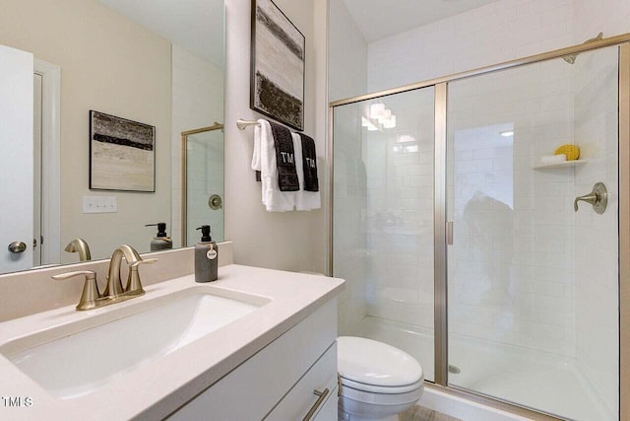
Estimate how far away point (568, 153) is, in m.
1.731
